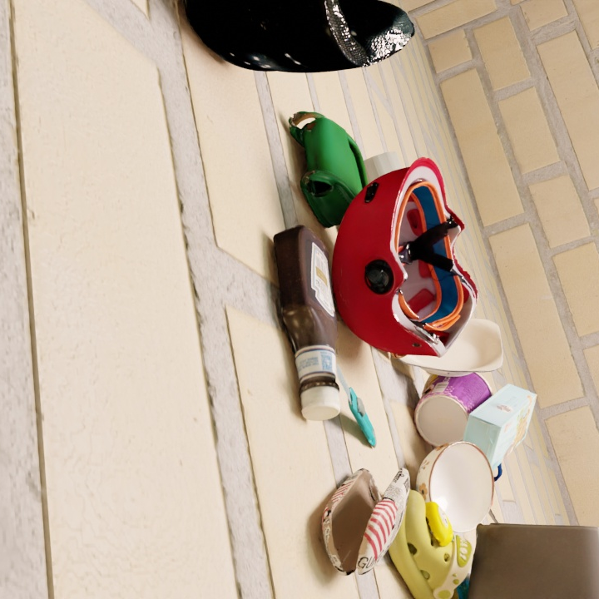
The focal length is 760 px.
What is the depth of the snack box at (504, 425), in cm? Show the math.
Edges: (535, 394), (489, 465)
Actual span ~ 12.1 cm
Span in the image = sqrt((535 - 489)**2 + (465 - 394)**2) = 85 px
Depth = focal length * actual span / span in the image = 760 * 12.1 / 85 = 108.2 cm
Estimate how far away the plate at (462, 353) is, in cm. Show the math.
Edges: (397, 356), (502, 343)
Actual span ~ 15.8 cm
Span in the image = sqrt((502 - 397)**2 + (356 - 343)**2) = 106 px
Depth = focal length * actual span / span in the image = 760 * 15.8 / 106 = 113.3 cm
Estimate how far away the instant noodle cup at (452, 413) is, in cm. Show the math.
Edges: (420, 394), (492, 394)
Actual span ~ 10.5 cm
Span in the image = 492 - 420 = 72 px
Depth = focal length * actual span / span in the image = 760 * 10.5 / 72 = 110.8 cm
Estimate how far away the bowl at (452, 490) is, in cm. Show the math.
Edges: (429, 452), (487, 515)
Actual span ~ 11.1 cm
Span in the image = sqrt((487 - 429)**2 + (515 - 452)**2) = 86 px
Depth = focal length * actual span / span in the image = 760 * 11.1 / 86 = 98.1 cm
